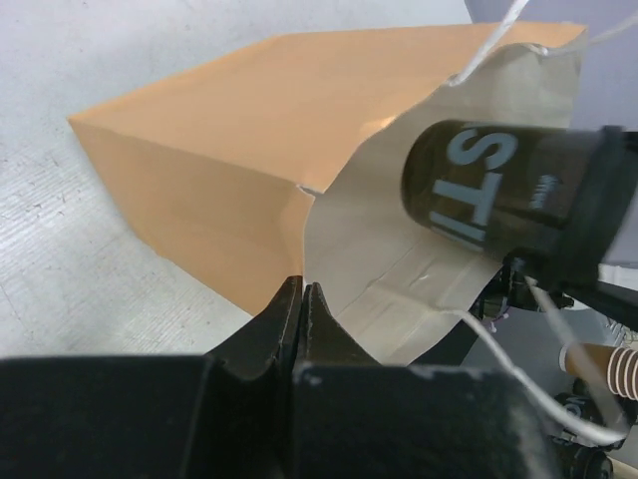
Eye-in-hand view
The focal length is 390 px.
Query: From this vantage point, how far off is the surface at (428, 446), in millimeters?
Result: 29 mm.
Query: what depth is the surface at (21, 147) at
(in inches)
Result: 12.2 in.
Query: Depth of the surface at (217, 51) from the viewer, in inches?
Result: 15.4 in.
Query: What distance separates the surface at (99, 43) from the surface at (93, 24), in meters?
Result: 0.015 m.
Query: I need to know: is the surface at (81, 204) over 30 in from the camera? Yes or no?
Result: No.
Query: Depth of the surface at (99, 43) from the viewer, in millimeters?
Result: 335 mm.
